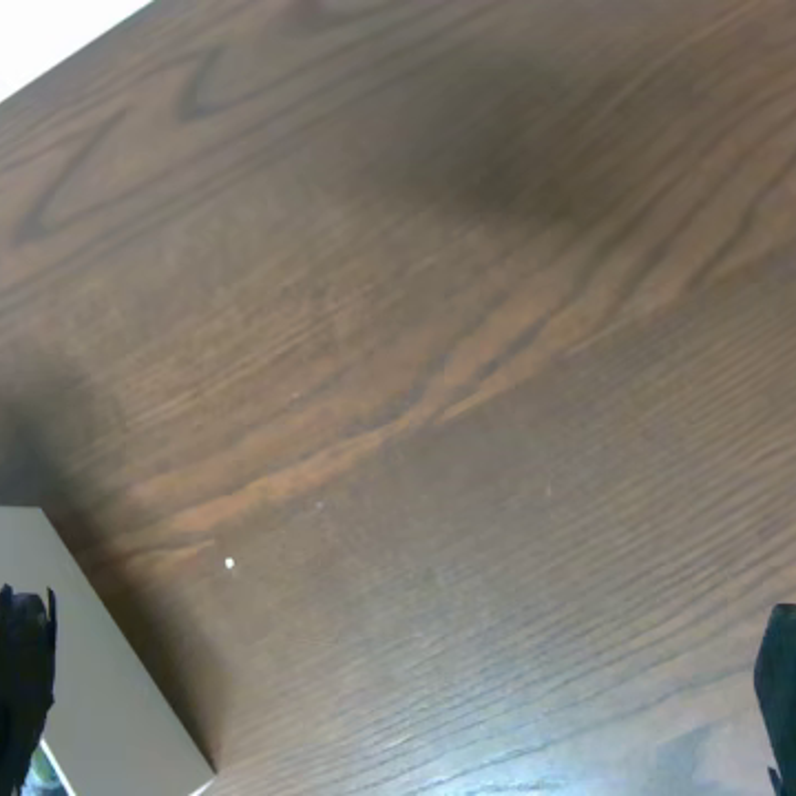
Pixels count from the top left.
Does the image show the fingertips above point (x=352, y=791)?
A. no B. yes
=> B
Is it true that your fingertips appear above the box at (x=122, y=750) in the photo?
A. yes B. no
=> A
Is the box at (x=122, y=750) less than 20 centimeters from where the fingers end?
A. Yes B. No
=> B
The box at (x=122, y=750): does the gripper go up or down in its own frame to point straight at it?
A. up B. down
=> B
